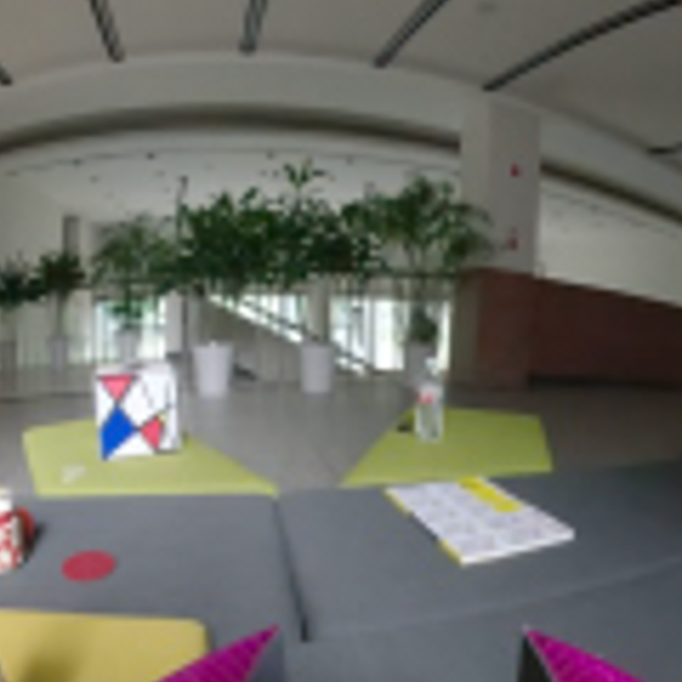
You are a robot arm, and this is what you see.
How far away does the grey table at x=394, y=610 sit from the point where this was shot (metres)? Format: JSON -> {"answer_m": 0.564}
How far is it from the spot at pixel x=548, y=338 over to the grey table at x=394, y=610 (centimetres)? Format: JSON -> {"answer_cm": 511.8}
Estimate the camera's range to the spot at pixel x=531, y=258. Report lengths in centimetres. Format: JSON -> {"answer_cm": 483.8}
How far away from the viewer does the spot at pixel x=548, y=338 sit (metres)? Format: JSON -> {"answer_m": 5.166}
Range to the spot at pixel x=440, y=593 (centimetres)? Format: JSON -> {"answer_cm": 60.1}
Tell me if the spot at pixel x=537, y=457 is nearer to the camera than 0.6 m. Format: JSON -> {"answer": false}
